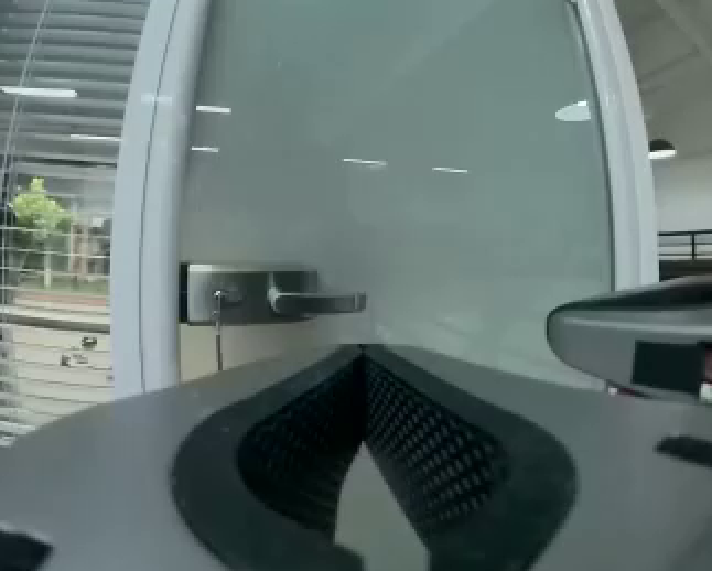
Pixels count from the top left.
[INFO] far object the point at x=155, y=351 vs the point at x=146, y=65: The point at x=155, y=351
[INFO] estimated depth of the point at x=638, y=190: 541 millimetres
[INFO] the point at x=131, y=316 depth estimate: 312 millimetres
